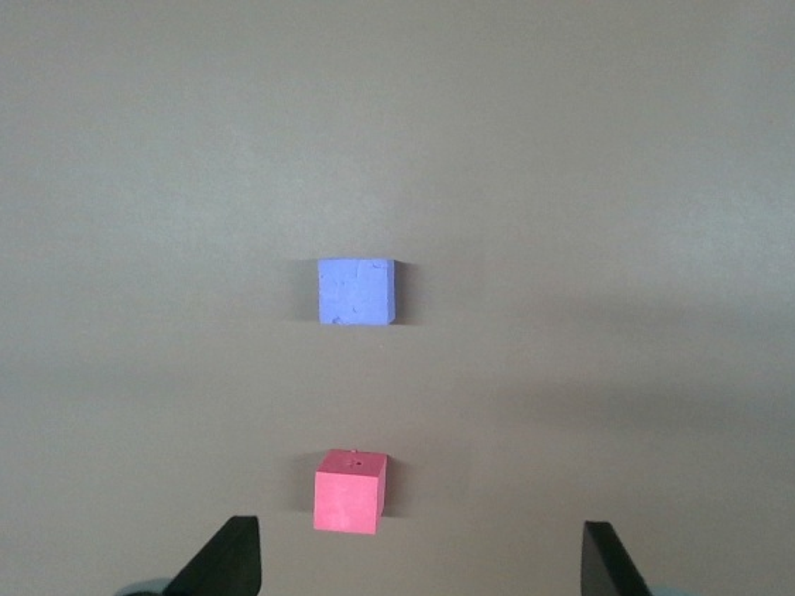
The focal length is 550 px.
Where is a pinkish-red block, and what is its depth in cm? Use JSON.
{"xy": [349, 483], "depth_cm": 51.8}
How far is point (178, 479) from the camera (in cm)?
58.0
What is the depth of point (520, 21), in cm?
50.6
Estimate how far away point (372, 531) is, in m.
0.524
